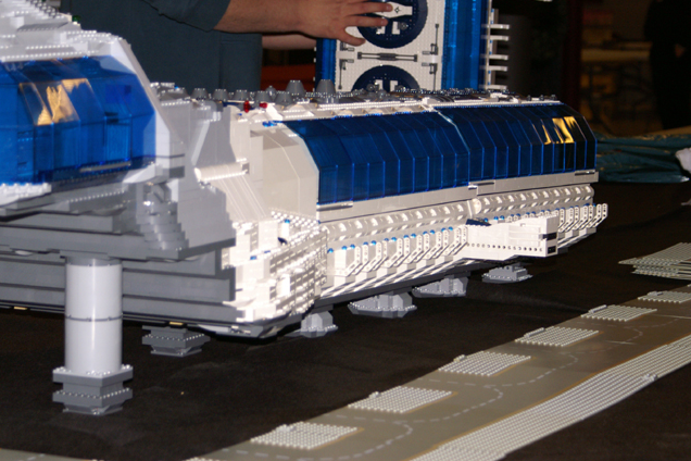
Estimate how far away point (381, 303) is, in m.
3.099
